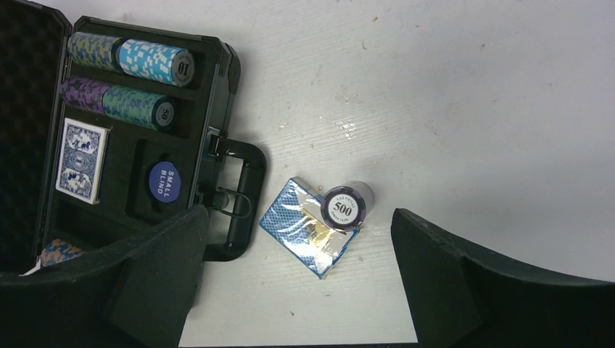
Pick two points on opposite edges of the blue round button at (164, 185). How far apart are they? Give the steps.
True span ≈ 4.7 cm
Edges: (164, 162), (164, 202)
Span in pixels = 202 − 162 = 40 px
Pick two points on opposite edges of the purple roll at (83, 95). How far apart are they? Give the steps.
True span ≈ 3.6 cm
Edges: (80, 108), (88, 78)
Span in pixels = √((88 − 80)² + (108 − 78)²) = 31 px
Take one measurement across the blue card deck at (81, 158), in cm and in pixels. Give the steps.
True span ≈ 9.0 cm
Edges: (76, 197), (86, 123)
Span in pixels = √((86 − 76)² + (197 − 123)²) = 75 px
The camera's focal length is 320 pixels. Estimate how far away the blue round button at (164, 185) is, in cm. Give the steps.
Distance from the camera = focal length × true span / span in pixels = 320 × 4.7 / 40 = 37.6 cm
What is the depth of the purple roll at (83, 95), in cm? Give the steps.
Distance from the camera = focal length × true span / span in pixels = 320 × 3.6 / 31 = 37.2 cm
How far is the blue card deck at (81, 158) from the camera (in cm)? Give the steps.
Distance from the camera = focal length × true span / span in pixels = 320 × 9.0 / 75 = 38.4 cm
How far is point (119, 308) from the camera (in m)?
0.077
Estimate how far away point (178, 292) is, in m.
0.112
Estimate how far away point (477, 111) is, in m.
0.299
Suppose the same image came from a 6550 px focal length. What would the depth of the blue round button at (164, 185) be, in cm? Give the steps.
Distance from the camera = focal length × true span / span in pixels = 6550 × 4.7 / 40 = 769.6 cm
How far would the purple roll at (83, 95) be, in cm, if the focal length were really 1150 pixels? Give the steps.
Distance from the camera = focal length × true span / span in pixels = 1150 × 3.6 / 31 = 133.5 cm
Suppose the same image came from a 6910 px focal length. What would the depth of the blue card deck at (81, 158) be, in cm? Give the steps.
Distance from the camera = focal length × true span / span in pixels = 6910 × 9.0 / 75 = 829.2 cm
